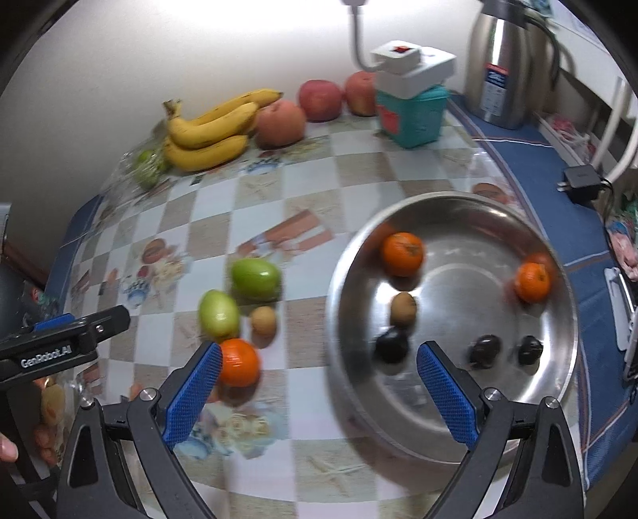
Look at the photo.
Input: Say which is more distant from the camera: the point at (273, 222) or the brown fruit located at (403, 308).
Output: That would be the point at (273, 222).
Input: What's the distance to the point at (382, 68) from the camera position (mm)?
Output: It's roughly 174 mm from the lens.
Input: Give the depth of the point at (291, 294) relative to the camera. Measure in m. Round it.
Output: About 0.22 m.
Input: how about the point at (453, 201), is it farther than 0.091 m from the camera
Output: yes
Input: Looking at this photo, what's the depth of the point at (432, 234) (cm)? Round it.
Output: The depth is 21 cm.
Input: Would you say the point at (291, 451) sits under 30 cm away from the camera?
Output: yes
